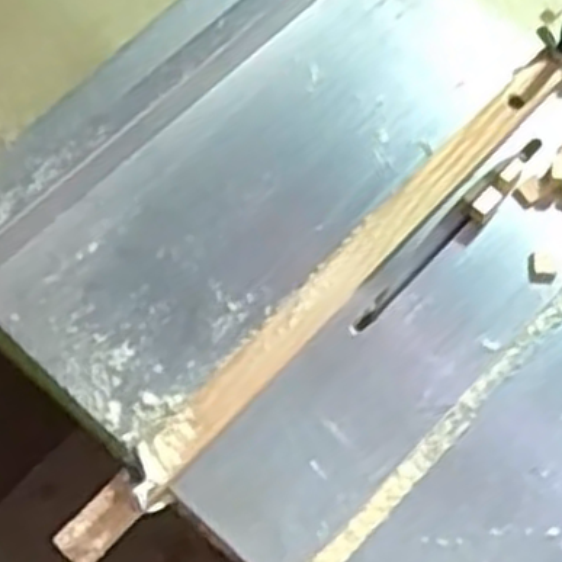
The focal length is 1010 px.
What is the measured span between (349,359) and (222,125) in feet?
0.344

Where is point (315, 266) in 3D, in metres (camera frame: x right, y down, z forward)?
(0.013, -0.005, 0.373)

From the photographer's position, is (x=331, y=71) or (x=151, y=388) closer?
(x=151, y=388)

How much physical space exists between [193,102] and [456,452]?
167mm

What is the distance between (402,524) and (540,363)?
0.077 meters

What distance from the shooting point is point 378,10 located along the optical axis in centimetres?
41.6

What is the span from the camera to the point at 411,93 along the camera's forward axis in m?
0.401

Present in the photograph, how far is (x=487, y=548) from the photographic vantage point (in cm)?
33.1

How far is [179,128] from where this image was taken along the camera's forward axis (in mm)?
397

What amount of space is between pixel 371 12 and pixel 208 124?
8.3 cm

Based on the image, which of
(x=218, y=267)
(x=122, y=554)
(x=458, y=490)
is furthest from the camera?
(x=122, y=554)

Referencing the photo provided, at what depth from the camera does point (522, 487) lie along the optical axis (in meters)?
0.337

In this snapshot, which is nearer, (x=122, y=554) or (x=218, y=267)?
(x=218, y=267)

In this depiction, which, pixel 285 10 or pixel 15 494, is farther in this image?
pixel 15 494

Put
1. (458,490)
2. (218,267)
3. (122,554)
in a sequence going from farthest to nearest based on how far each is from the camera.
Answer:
(122,554), (218,267), (458,490)

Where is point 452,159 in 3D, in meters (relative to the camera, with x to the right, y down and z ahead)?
(0.065, -0.046, 0.383)

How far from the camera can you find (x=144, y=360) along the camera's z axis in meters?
0.367

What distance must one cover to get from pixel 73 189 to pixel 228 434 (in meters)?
0.111

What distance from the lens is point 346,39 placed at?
16.16 inches

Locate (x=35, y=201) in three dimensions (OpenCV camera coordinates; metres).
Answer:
(-0.087, -0.028, 0.375)

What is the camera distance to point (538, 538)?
331 mm

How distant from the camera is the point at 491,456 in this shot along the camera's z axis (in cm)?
34.3
